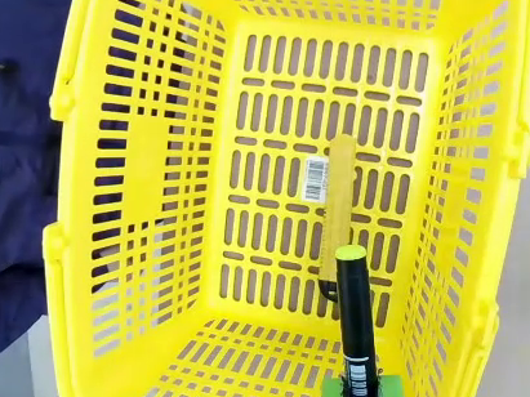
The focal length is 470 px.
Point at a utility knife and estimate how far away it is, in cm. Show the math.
Location: (338, 204)
Opposite edges: (331, 300), (341, 134)
Span in the image = √((341 - 331)² + (300 - 134)²) = 166 px
Physical span ≈ 14.4 cm
Depth = focal length · physical span / span in the image = 470 · 14.4 / 166 = 40.8 cm
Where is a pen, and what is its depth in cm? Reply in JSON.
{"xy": [356, 352], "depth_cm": 13.0}
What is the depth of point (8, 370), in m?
1.664
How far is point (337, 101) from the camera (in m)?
0.384
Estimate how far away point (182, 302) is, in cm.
40.3
